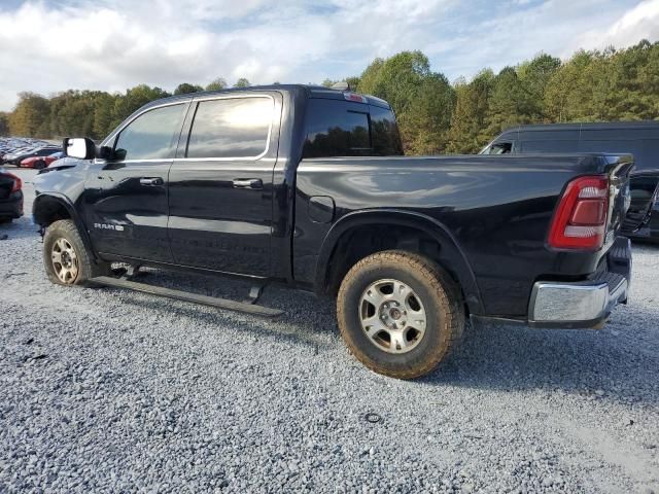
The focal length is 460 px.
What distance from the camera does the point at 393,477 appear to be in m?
2.16

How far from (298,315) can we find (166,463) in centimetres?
219

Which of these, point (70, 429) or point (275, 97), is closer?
point (70, 429)

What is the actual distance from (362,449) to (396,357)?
2.70 ft

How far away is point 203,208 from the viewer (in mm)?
3705

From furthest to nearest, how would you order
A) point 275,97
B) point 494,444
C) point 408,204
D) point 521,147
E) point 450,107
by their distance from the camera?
point 450,107 > point 521,147 > point 275,97 > point 408,204 > point 494,444

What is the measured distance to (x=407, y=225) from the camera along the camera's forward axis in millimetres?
2951

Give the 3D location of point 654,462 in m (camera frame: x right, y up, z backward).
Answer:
(1.64, -1.09, -2.32)

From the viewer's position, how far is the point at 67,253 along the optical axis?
488cm

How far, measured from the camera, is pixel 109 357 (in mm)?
3297

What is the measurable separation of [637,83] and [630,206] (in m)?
36.3

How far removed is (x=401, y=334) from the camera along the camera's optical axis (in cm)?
308

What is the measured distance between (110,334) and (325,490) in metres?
2.44

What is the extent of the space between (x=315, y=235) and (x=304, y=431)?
1330mm

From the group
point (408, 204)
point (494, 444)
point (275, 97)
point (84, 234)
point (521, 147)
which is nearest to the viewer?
point (494, 444)

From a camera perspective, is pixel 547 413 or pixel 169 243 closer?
pixel 547 413

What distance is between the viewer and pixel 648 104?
104ft

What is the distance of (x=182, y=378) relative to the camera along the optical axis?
3.04m

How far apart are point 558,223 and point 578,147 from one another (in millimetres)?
8496

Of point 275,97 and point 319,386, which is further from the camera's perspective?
point 275,97

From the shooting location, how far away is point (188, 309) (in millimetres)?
4387

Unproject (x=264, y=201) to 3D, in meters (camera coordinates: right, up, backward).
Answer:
(-0.48, 0.34, -3.40)

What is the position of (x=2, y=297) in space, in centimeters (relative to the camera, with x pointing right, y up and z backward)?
(-327, -51, -459)
